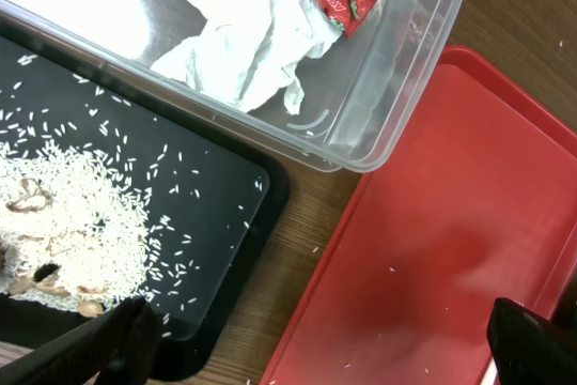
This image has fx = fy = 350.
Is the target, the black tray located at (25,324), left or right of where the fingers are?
Left
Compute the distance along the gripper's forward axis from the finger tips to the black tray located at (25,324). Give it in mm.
112 mm
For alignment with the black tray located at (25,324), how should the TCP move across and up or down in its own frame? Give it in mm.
Left: 217 mm and down: 124 mm
